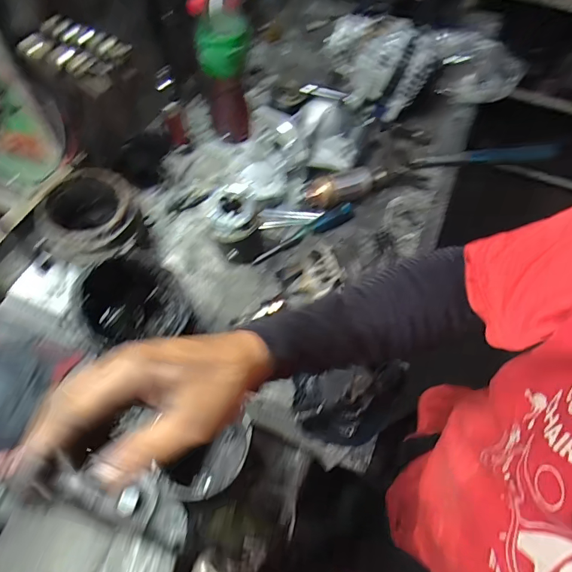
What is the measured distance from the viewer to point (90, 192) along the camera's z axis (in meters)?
0.61

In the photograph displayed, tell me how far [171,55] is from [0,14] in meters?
0.32

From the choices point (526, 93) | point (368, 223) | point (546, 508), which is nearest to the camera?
point (546, 508)

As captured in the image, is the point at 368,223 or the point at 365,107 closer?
the point at 368,223

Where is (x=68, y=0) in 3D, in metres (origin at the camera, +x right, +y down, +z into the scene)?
(-0.278, -0.365, 0.531)

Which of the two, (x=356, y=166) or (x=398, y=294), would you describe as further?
(x=356, y=166)

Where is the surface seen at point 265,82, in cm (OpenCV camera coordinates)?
(-4.4, -43.5, 88.7)

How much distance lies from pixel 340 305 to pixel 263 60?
824mm

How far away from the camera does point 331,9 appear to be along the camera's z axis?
0.97 meters

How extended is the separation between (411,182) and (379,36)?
25.6 cm

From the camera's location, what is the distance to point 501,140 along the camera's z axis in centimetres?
155.2

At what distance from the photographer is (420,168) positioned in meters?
0.78

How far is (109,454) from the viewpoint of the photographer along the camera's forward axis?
0.806 feet

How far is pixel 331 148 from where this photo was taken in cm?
73.3

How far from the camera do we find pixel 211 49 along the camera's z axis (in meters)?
0.63

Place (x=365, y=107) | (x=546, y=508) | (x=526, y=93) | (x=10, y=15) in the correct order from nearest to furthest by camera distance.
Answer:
(x=546, y=508), (x=10, y=15), (x=365, y=107), (x=526, y=93)

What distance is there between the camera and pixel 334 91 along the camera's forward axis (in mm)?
855

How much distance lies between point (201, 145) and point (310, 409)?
0.53 meters

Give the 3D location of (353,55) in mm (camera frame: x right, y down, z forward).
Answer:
(124, -423, 762)

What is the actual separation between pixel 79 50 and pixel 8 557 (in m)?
0.52

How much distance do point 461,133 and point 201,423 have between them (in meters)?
0.82

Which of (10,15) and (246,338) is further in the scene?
(10,15)

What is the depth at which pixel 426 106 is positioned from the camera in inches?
33.56
